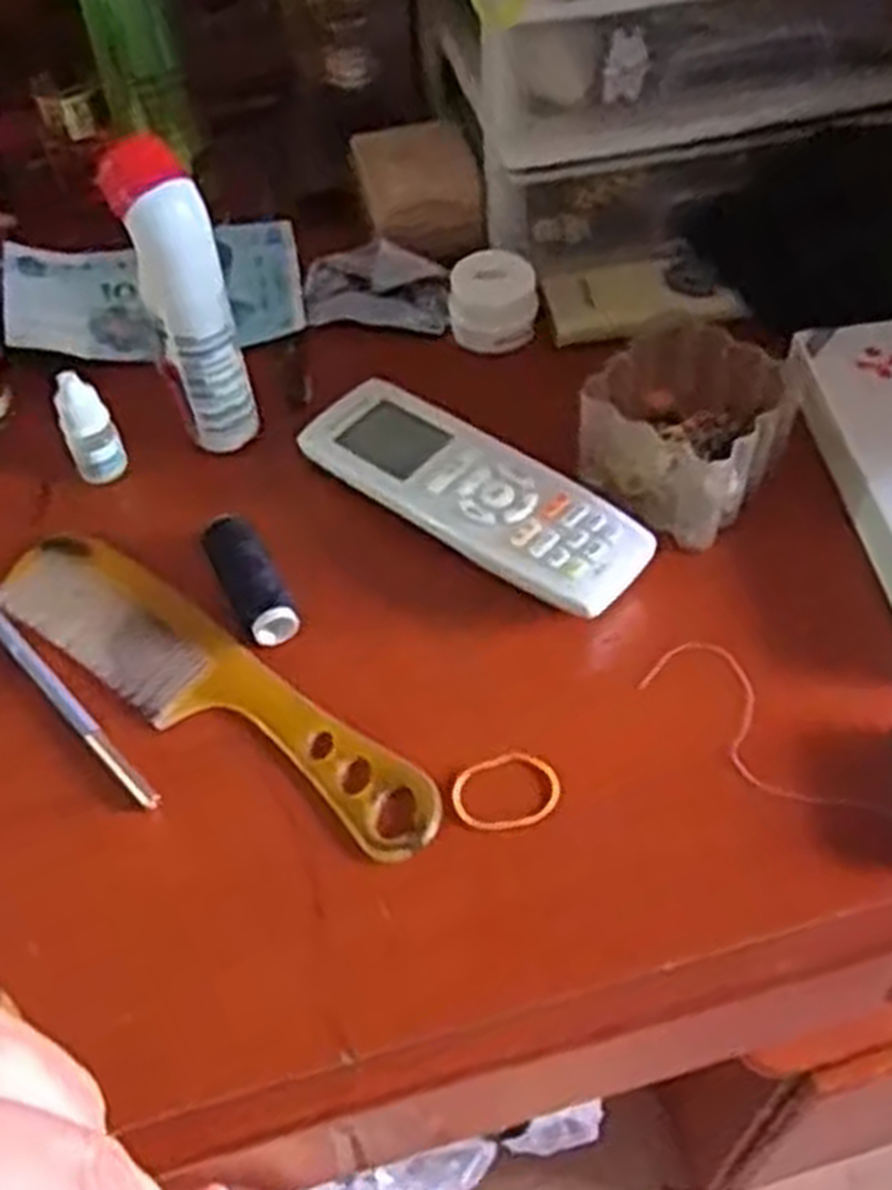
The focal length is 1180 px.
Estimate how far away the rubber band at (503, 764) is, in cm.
42.4
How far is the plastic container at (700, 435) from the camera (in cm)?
49.1
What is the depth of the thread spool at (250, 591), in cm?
46.9
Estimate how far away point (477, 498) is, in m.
0.475
